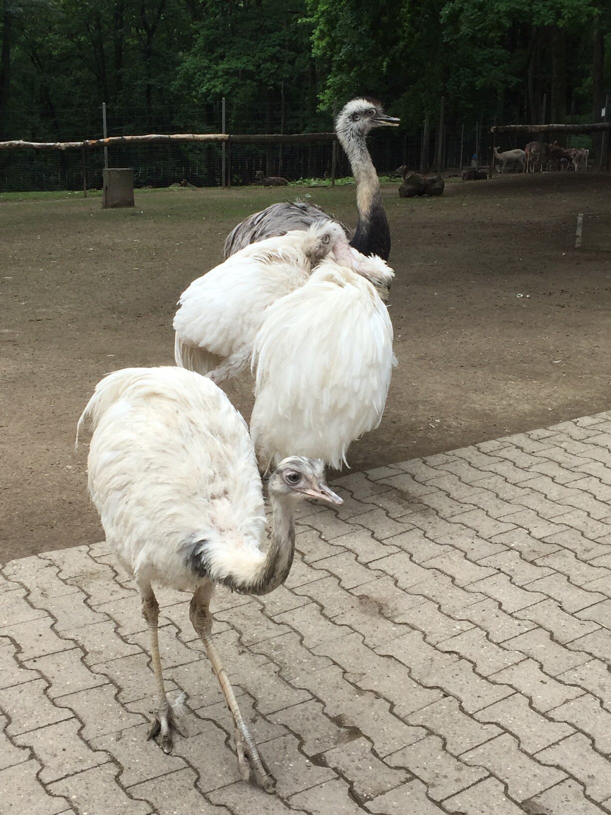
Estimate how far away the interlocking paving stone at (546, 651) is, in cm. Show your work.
Edge pixels: (502, 644), (591, 657)
True size ≈ 36.9 cm
Size in pixels = √((591 - 502)² + (657 - 644)²) = 90 px
Focal length ≈ 910 px
Distance from the camera = focal length × true size / size in pixels = 910 × 36.9 / 90 = 373.1 cm
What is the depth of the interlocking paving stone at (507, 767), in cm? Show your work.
Edge pixels: (460, 756), (566, 775)
True size ≈ 36.6 cm
Size in pixels = √((566 - 460)² + (775 - 756)²) = 108 px
Distance from the camera = focal length × true size / size in pixels = 910 × 36.6 / 108 = 308.4 cm
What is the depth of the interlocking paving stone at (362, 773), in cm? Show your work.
Edge pixels: (324, 753), (410, 778)
True size ≈ 30.5 cm
Size in pixels = √((410 - 324)² + (778 - 753)²) = 90 px
Distance from the camera = focal length × true size / size in pixels = 910 × 30.5 / 90 = 308.4 cm
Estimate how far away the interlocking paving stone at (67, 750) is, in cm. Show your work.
Edge pixels: (13, 737), (109, 762)
True size ≈ 34.5 cm
Size in pixels = √((109 - 13)² + (762 - 737)²) = 99 px
Distance from the camera = focal length × true size / size in pixels = 910 × 34.5 / 99 = 317.1 cm
